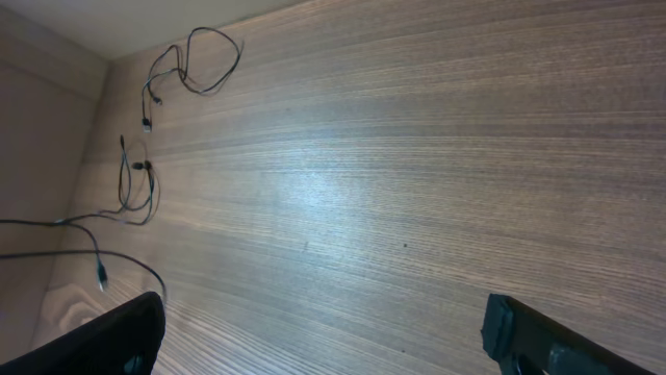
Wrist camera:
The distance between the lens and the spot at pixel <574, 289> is 28cm.
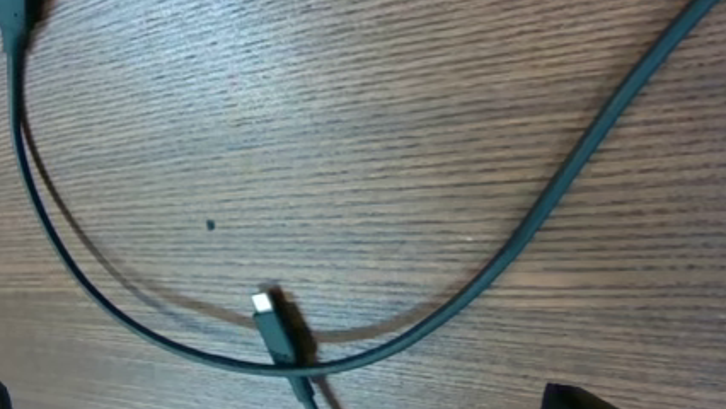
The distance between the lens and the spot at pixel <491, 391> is 17cm.
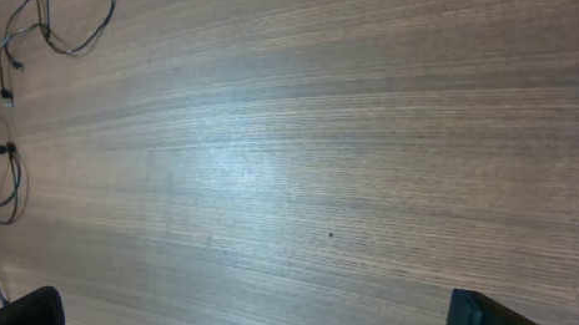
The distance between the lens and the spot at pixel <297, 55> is 40cm.
